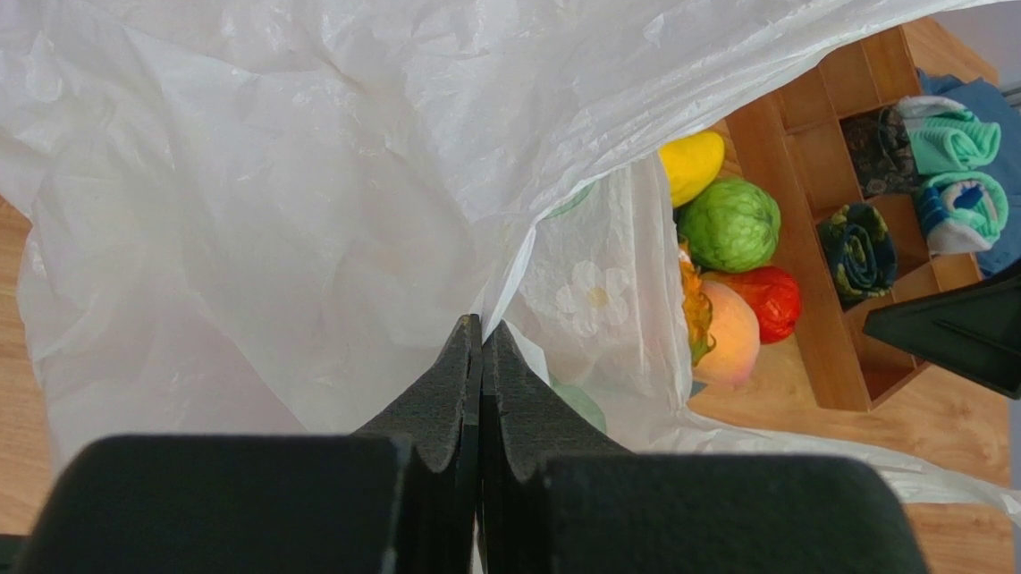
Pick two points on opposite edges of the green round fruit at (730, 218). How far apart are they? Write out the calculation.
Physical size ≈ 6.9 cm
Edges: (722, 270), (738, 177)
Size in the image = √((738 − 722)² + (270 − 177)²) = 94 px
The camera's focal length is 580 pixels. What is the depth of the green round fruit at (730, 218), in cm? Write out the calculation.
Distance = focal length × physical size ÷ size in the image = 580 × 6.9 ÷ 94 = 42.6 cm
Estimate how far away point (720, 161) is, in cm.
43.8
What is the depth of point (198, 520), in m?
0.031
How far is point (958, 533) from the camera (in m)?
0.622
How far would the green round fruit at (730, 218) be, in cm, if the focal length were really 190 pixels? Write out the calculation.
Distance = focal length × physical size ÷ size in the image = 190 × 6.9 ÷ 94 = 13.9 cm
